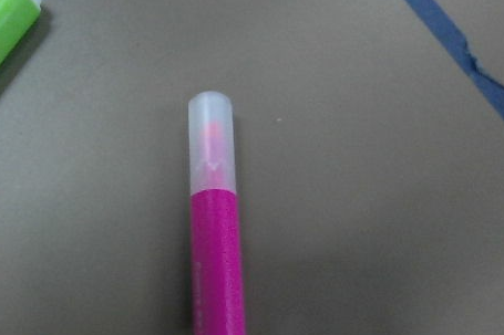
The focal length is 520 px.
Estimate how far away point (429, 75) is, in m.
0.191
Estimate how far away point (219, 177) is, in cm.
16.9
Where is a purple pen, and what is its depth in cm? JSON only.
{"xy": [217, 284], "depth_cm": 15.9}
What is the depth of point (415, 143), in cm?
18.3
